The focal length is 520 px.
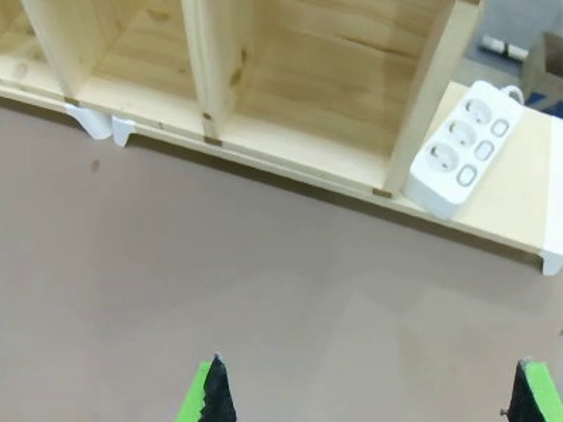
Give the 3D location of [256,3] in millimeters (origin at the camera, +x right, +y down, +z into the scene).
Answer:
(-31, -219, 515)

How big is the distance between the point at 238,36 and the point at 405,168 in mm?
211

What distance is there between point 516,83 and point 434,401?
1857 millimetres

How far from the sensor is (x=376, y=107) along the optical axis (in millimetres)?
572

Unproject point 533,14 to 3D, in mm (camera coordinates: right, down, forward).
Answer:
(1206, -984, 2182)

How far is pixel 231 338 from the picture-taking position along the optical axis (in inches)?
20.63

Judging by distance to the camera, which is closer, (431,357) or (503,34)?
(431,357)

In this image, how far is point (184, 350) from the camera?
0.517 metres

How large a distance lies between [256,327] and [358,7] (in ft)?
1.219

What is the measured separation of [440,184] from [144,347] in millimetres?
351

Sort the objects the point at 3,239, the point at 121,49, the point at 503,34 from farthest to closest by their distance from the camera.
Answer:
the point at 503,34 → the point at 121,49 → the point at 3,239

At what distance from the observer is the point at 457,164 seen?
521 millimetres

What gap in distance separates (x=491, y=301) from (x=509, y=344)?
0.054m

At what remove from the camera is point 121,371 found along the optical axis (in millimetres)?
505

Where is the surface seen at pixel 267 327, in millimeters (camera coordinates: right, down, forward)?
(-16, 122, 530)

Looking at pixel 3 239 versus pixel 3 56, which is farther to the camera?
pixel 3 56

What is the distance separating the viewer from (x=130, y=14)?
61.9cm

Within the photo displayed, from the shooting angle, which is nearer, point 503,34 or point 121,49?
point 121,49

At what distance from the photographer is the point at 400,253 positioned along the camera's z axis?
1.868 feet

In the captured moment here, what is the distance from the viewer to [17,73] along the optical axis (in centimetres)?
59.1

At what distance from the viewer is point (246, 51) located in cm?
53.8

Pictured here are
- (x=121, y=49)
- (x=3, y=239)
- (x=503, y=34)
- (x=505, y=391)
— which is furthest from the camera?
(x=503, y=34)

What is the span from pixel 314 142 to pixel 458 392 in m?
0.310
